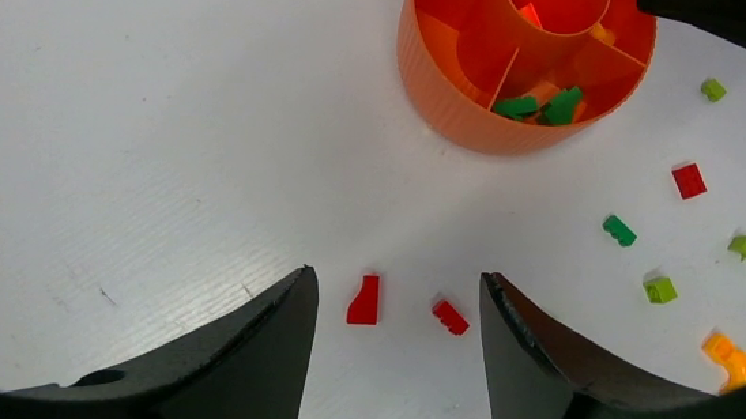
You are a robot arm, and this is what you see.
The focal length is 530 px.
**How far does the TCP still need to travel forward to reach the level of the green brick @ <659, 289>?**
The green brick @ <659, 289> is 124 millimeters ahead.

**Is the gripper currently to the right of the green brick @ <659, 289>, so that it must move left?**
no

